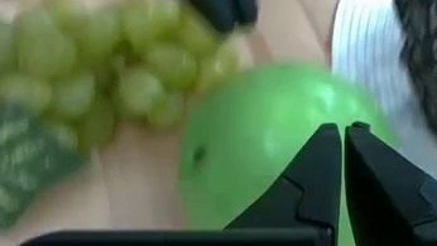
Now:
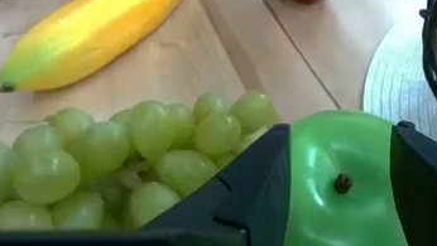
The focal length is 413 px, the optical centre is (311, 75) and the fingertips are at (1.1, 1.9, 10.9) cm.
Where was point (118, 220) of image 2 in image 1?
[107, 96]
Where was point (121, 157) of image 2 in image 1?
[112, 43]
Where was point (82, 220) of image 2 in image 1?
[80, 95]
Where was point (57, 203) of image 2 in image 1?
[57, 78]
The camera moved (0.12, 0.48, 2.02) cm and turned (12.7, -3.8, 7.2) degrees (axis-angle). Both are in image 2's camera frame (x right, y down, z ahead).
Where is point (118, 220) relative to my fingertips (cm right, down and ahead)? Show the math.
In image 1: (107, 96)
Lens distortion: small
Without the rotation = (107, 96) rotated by (-12.7, 3.8, -7.2) degrees = (142, 213)
Disparity in x = 142 - 118 = 24 px
Pixels from centre = 142 - 311 = -169 px
Depth = (focal length * move right - pixels from centre * move ahead) / disparity = (413 * 0.12 - (-169) * 2.02) / 24 = (49.56 - (-341.38)) / 24 = 390.94 / 24 = 16.3 cm
Right of the camera = (x - centre x) * depth / focal length = (118 - 311) * 16.3 / 413 = -7.6 cm
Down from the camera = (y - centre y) * depth / focal length = (220 - 75) * 16.3 / 413 = 5.7 cm
Offset = (right, down, depth) - fingertips = (-7.6, 5.7, 16.3) - (1.1, 1.9, 10.9) = (-8.7, 3.8, 5.4) cm
Between the fingers? no
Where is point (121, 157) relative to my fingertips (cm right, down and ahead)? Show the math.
In image 1: (112, 43)
Lens distortion: small
Without the rotation = (112, 43) rotated by (-12.7, 3.8, -7.2) degrees = (146, 158)
Disparity in x = 146 - 121 = 25 px
Pixels from centre = 146 - 311 = -165 px
Depth = (focal length * move right - pixels from centre * move ahead) / disparity = (413 * 0.12 - (-165) * 2.02) / 25 = (49.56 - (-333.3)) / 25 = 382.86 / 25 = 15.3 cm
Right of the camera = (x - centre x) * depth / focal length = (121 - 311) * 15.3 / 413 = -7.0 cm
Down from the camera = (y - centre y) * depth / focal length = (157 - 75) * 15.3 / 413 = 3.0 cm
Offset = (right, down, depth) - fingertips = (-7.0, 3.0, 15.3) - (1.1, 1.9, 10.9) = (-8.1, 1.1, 4.4) cm
Between the fingers? no
